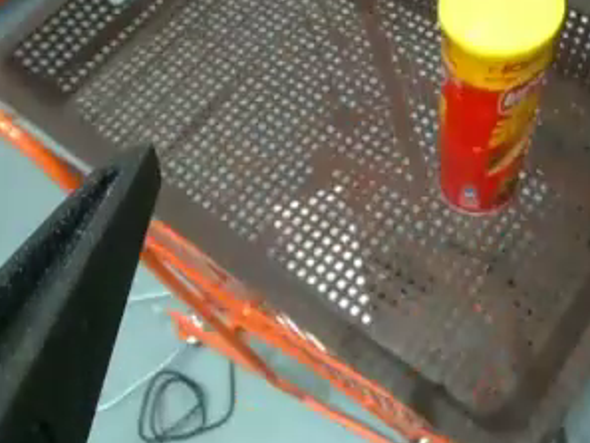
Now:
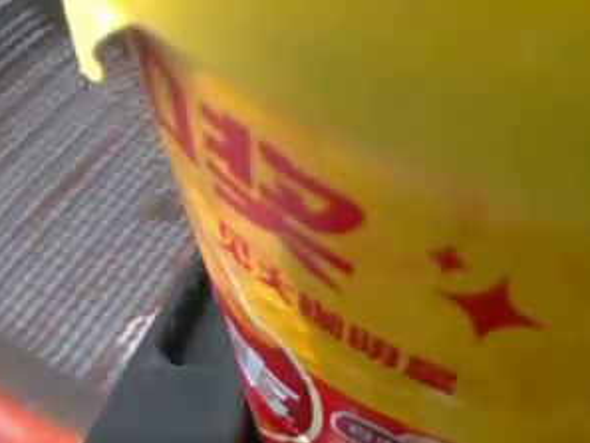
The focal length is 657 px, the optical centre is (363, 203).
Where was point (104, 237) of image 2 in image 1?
[283, 138]
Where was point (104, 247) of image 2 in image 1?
[283, 147]
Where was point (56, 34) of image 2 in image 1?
out of view
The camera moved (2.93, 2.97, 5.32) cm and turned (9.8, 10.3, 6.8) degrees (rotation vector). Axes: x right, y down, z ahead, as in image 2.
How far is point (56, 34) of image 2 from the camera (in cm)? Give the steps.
Same point in image 1: out of view, so can't triangulate
Estimated depth ≈ 64.1 cm
